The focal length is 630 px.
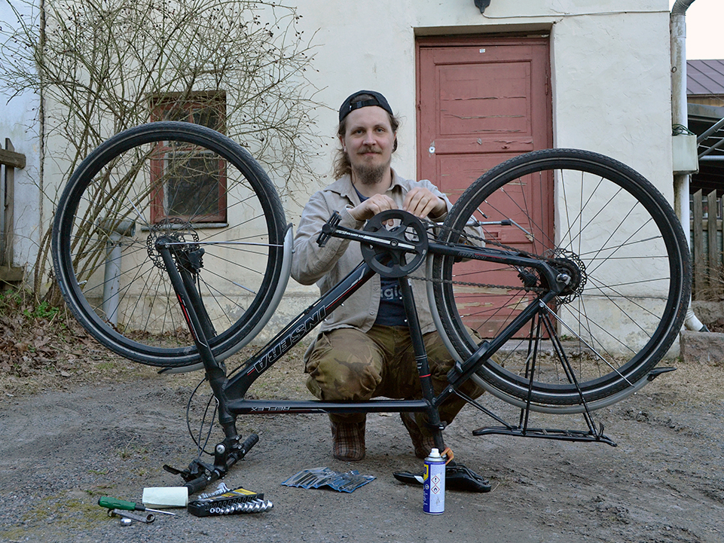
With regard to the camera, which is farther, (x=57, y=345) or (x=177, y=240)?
(x=57, y=345)

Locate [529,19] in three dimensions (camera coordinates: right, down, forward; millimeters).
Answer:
(1390, -2091, 5246)

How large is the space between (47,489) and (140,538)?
1.90 ft

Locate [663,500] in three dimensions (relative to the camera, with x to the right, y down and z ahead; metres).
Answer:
(0.99, 0.75, 2.06)

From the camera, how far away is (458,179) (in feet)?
17.7

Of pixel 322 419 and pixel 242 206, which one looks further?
pixel 242 206

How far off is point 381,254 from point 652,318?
3.63 meters

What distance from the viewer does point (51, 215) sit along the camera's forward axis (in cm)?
569

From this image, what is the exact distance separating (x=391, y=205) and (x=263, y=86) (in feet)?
11.7

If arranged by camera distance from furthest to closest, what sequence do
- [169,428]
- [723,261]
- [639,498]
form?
[723,261]
[169,428]
[639,498]

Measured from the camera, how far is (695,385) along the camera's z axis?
13.5 feet

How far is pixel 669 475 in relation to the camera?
2.35 m

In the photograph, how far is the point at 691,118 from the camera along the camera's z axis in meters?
7.78

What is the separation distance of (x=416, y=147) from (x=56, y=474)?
397 cm

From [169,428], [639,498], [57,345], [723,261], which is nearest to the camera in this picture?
[639,498]

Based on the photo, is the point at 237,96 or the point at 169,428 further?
the point at 237,96

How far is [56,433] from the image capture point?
2814 mm

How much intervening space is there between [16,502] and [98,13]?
4.23 metres

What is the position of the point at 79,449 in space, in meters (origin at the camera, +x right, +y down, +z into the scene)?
(-1.12, 0.71, 2.53)

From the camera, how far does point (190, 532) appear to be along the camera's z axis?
1.70 metres

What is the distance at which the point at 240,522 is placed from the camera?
1777 millimetres

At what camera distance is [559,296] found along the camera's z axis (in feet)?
7.10

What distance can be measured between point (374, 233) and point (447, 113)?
11.8 feet
